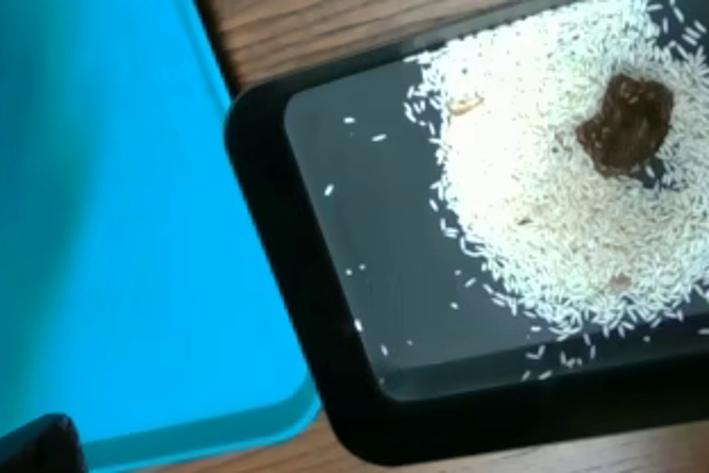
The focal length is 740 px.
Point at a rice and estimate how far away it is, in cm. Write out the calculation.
Pixel: (662, 235)
Edge pixels: (556, 11), (653, 321)
Size in the image = √((653 - 556)² + (321 - 11)²) = 325 px
Physical size ≈ 14.6 cm
Depth = focal length × physical size / size in the image = 740 × 14.6 / 325 = 33.2 cm
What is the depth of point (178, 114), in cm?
35.9
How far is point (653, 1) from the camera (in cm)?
30.0
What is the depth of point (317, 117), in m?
0.34
